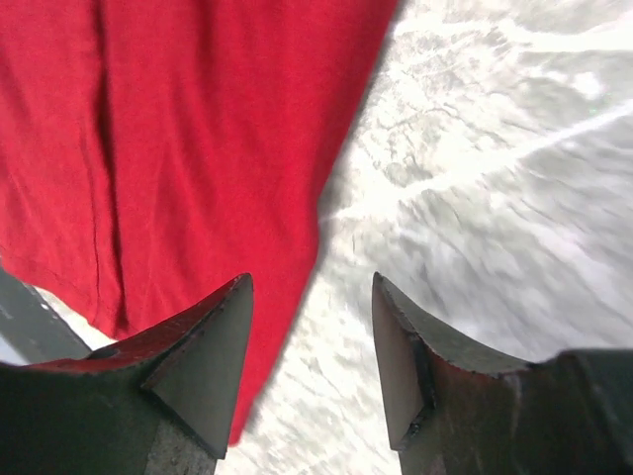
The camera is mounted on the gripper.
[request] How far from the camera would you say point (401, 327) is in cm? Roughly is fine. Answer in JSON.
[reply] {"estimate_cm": 9}
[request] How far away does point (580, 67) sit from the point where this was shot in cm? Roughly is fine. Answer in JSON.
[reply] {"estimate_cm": 12}
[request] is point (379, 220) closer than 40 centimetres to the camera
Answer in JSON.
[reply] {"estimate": true}
